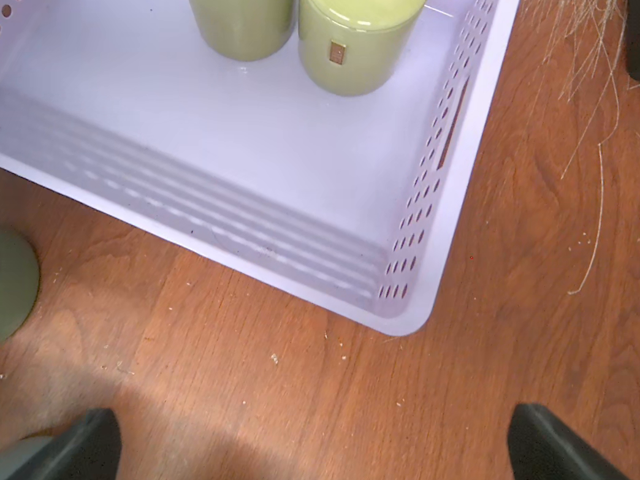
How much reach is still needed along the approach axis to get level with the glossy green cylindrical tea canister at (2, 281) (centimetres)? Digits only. 12.8
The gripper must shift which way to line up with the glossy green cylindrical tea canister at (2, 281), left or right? left
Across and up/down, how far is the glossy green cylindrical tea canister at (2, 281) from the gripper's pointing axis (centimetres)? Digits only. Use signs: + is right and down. (-18.2, 5.7)
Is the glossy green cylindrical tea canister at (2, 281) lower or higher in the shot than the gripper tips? higher
